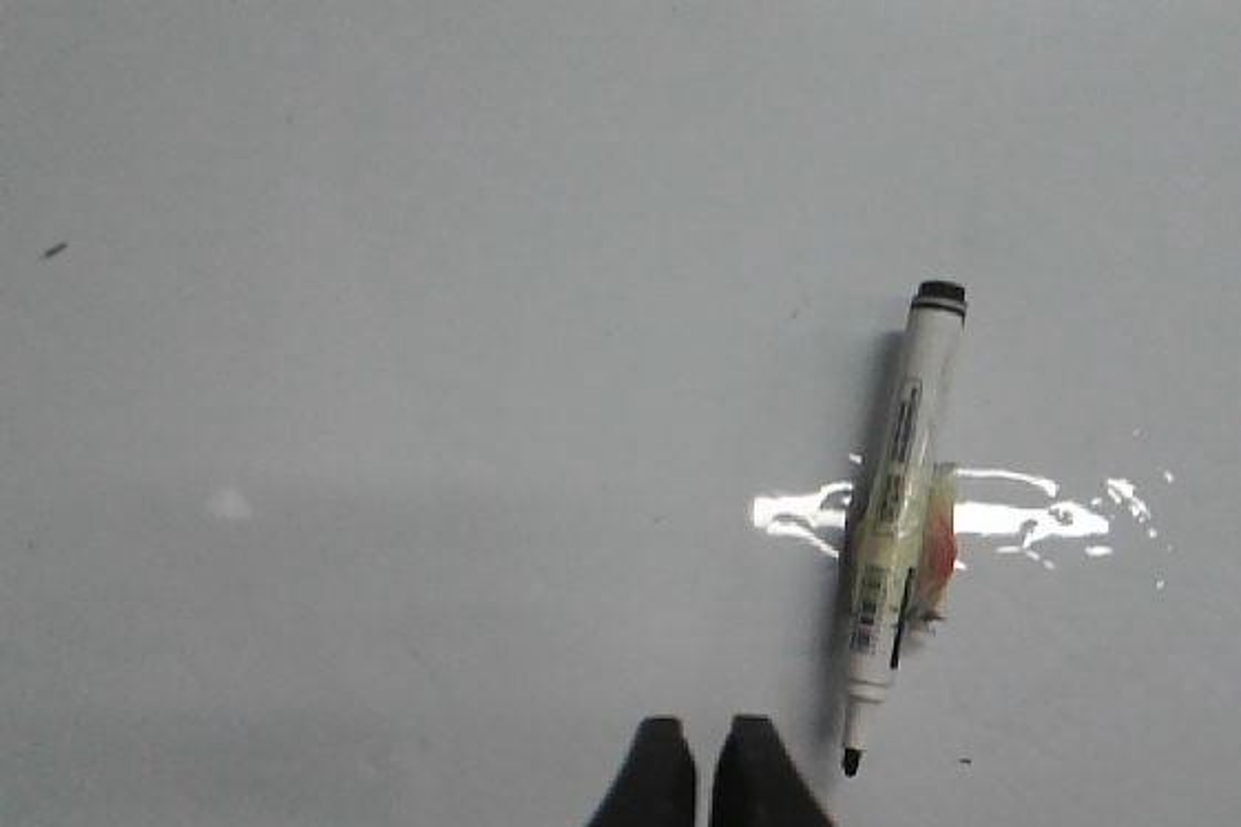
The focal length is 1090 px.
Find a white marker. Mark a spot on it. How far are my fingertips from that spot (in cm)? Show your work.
Where the fingertips would meet: at (705, 796), depth ≈ 11.6 cm
White marker: at (888, 536), depth ≈ 29.4 cm
Ahead = object depth − fingertip depth = 29.4 − 11.6 = 17.8 cm
Right of the fingertips ≈ 4.9 cm
Down from the fingertips ≈ -2.0 cm
Total distance = √(ahead² + right² + down²) = √(17.8² + 4.9² + (-2.0)²) = 18.6 cm
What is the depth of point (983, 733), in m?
0.315
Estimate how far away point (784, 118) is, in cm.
32.0
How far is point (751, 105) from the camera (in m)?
0.320
